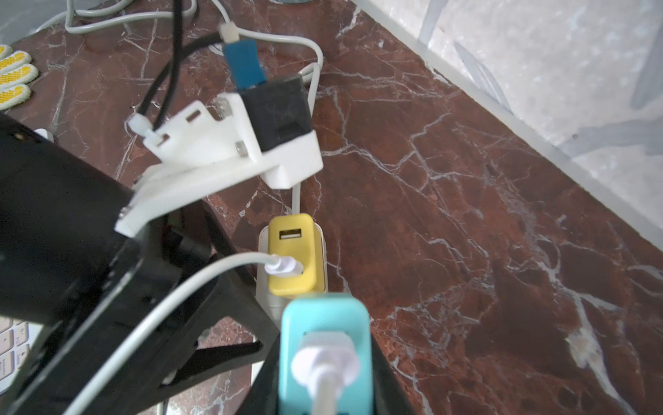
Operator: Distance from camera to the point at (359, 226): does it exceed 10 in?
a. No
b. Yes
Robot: a
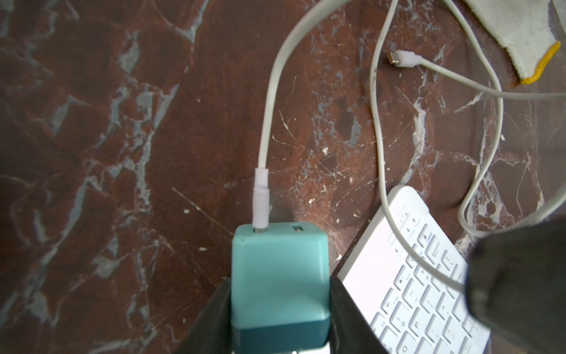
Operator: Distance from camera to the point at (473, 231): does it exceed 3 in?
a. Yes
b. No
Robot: a
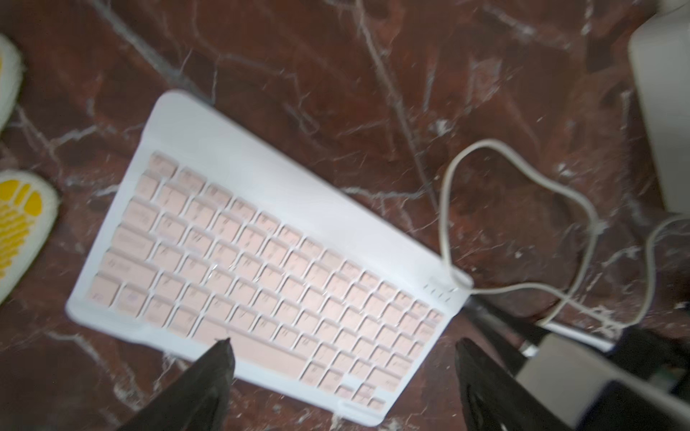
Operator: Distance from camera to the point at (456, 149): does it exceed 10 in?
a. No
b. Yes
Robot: a
